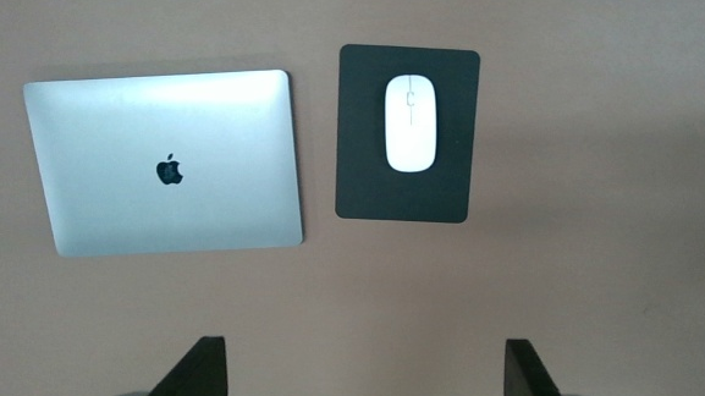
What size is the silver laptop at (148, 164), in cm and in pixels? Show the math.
Physical size ≈ 30.4 cm
Endpoints: (40, 170), (294, 157)
Size in pixels = sqrt((294 - 40)^2 + (170 - 157)^2) = 254 px
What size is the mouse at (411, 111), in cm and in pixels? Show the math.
Physical size ≈ 11.2 cm
Endpoints: (411, 75), (411, 171)
Size in pixels = 171 - 75 = 96 px
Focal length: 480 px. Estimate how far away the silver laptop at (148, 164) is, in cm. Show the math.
Depth = focal length * physical size / size in pixels = 480 * 30.4 / 254 = 57.4 cm
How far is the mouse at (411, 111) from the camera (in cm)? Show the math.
Depth = focal length * physical size / size in pixels = 480 * 11.2 / 96 = 56.0 cm
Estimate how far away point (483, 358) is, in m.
0.635
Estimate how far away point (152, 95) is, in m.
0.545
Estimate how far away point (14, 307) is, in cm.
59.8
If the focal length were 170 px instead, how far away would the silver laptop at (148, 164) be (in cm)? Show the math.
Depth = focal length * physical size / size in pixels = 170 * 30.4 / 254 = 20.3 cm
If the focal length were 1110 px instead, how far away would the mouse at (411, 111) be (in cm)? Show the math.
Depth = focal length * physical size / size in pixels = 1110 * 11.2 / 96 = 129.5 cm
